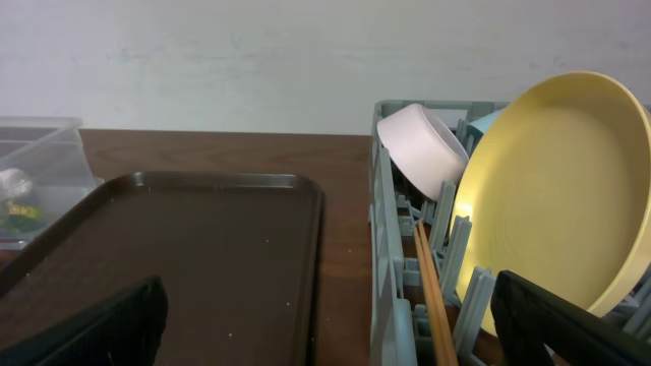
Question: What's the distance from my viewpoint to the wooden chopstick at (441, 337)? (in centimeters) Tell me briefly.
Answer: It's roughly 23.7 centimetres from the lens.

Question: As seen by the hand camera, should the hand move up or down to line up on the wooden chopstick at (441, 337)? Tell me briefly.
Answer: Down, toward the wooden chopstick at (441, 337).

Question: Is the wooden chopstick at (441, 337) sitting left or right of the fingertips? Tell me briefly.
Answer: I'd say right.

